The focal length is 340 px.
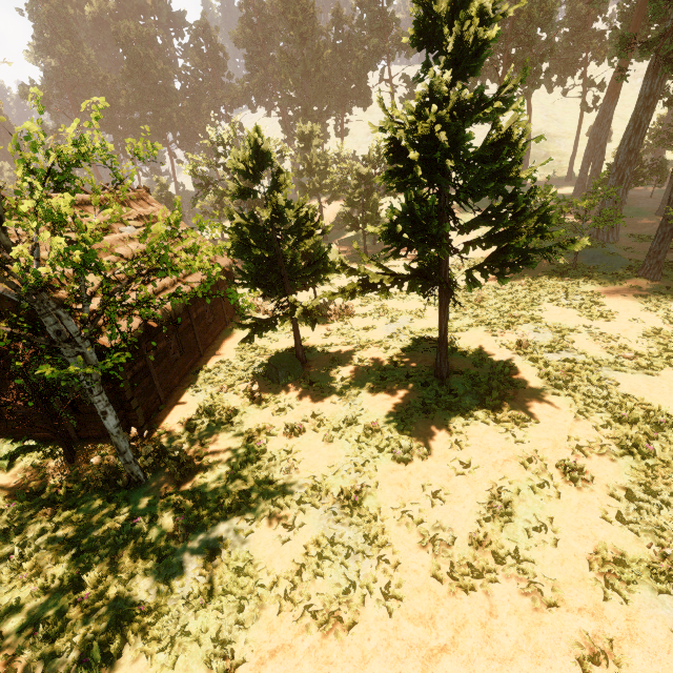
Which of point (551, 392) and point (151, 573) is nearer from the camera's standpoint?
point (151, 573)

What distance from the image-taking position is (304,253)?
19047mm

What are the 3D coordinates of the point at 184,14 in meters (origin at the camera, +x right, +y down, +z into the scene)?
(-29.24, -62.02, 64.75)

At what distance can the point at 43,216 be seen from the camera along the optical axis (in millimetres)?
4957

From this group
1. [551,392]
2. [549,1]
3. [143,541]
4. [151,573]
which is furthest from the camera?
[549,1]

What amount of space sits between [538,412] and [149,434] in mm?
13020

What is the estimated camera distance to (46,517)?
9180 millimetres

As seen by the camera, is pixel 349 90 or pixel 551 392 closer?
pixel 551 392

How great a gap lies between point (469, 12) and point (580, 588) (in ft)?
42.0

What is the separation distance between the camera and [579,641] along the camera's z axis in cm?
585

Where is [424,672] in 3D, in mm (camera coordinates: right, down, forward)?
(1517, 5803, 5812)

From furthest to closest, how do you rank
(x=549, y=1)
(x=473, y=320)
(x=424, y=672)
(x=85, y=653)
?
(x=549, y=1)
(x=473, y=320)
(x=85, y=653)
(x=424, y=672)

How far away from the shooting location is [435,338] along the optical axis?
15.1 meters

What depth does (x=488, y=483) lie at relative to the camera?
874cm

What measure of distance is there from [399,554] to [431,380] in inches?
245

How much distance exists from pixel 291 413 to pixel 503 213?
31.0 ft

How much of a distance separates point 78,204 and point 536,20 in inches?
1659

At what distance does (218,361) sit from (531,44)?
40.7m

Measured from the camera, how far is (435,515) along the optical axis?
8234 millimetres

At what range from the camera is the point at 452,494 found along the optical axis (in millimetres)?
8625

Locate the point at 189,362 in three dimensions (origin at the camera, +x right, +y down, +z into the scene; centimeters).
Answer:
(-690, 121, 1584)

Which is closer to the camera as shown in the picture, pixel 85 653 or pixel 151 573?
pixel 85 653

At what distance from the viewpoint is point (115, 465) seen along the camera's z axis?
32.9 feet
